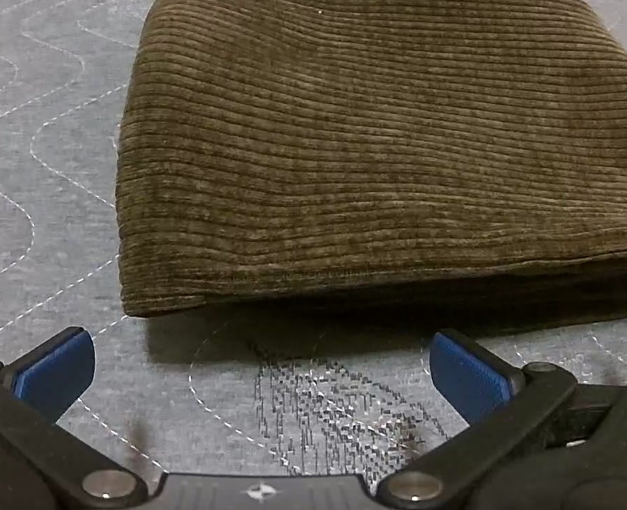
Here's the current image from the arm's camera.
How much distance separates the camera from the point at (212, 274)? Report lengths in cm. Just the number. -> 19.3
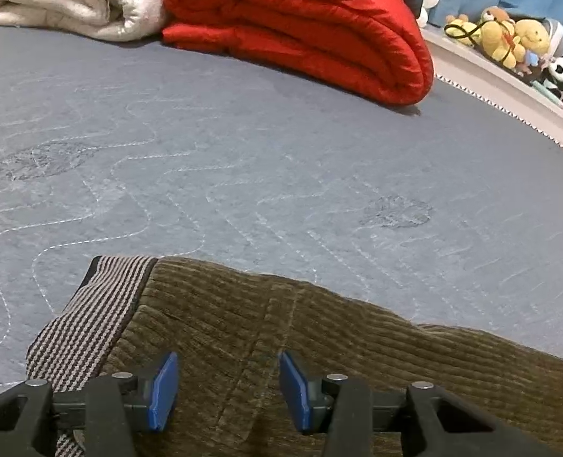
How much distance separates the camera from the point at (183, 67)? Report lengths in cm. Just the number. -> 69.6
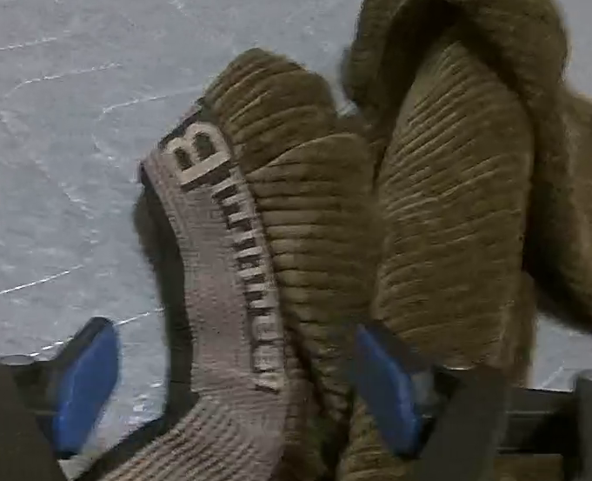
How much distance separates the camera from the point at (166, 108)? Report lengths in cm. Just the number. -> 36.1
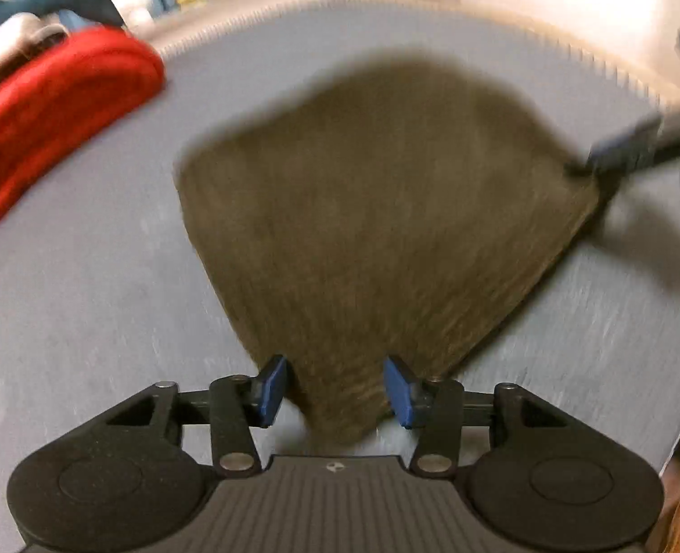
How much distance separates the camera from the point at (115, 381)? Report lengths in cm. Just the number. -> 22.5
